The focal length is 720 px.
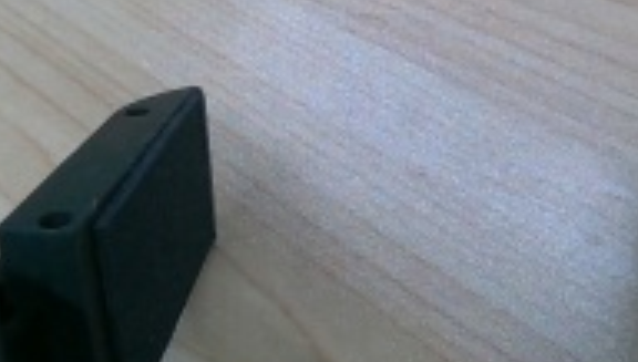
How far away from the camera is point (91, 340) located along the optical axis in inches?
2.67

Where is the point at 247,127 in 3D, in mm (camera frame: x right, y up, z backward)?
(-11, 8, -113)

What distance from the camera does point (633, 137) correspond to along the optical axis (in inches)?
4.20

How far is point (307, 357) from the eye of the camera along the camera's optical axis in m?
0.099

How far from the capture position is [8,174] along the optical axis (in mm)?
114

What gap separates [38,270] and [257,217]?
44 mm

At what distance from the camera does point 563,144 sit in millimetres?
107

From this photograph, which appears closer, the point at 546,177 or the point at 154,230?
the point at 154,230

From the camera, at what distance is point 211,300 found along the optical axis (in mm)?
103

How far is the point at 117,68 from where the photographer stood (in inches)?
4.71

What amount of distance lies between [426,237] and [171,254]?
3.8 centimetres

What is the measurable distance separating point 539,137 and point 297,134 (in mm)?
37

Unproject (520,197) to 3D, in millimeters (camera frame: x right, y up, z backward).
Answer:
(30, -2, -105)

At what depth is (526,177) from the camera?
10.6 centimetres

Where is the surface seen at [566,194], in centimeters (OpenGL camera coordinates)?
(3.7, -0.2, -10.4)

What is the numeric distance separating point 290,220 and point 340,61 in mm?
28

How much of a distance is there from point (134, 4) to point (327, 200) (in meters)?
0.049

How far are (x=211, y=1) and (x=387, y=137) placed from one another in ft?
0.130

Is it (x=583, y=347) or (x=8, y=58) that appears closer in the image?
(x=583, y=347)

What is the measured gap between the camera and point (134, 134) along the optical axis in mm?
80

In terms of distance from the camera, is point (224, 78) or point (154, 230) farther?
point (224, 78)
